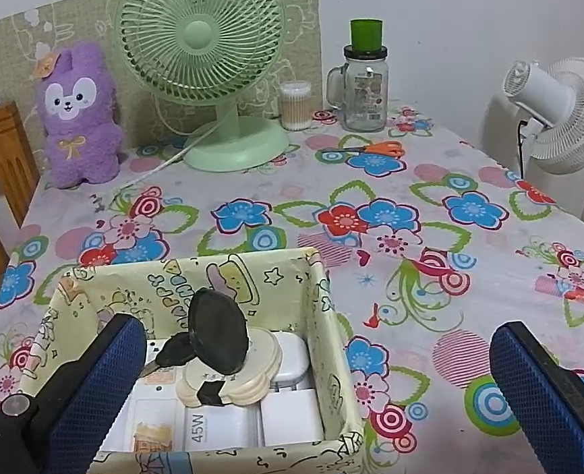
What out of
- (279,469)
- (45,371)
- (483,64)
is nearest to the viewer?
(279,469)

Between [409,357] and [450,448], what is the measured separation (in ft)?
0.292

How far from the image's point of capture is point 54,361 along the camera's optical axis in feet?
0.777

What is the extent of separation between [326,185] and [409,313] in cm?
23.6

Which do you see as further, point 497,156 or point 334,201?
point 497,156

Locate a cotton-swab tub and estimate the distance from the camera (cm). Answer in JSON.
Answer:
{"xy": [296, 105], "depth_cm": 67.8}

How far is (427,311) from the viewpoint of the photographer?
1.178ft

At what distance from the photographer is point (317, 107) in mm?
767

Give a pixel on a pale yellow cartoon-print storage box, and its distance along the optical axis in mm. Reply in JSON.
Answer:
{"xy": [244, 470], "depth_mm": 172}

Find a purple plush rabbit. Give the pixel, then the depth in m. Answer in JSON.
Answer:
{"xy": [79, 115], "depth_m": 0.542}

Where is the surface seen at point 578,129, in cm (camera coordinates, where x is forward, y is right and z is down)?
(70.2, 60.4, -21.5)

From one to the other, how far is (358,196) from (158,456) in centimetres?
40.8

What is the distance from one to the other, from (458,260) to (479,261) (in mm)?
24

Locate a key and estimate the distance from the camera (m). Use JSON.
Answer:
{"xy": [217, 332], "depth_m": 0.278}

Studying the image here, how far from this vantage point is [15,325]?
364 mm

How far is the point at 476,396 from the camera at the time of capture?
0.283m

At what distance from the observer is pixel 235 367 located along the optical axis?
264mm

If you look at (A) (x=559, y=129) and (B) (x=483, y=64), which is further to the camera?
(B) (x=483, y=64)

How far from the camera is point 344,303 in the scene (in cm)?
37.6

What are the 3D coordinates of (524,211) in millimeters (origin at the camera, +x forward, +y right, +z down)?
(465, 294, -27)

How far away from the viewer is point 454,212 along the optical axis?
473mm

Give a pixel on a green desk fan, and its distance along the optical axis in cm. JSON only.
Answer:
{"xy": [203, 51], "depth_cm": 44.9}
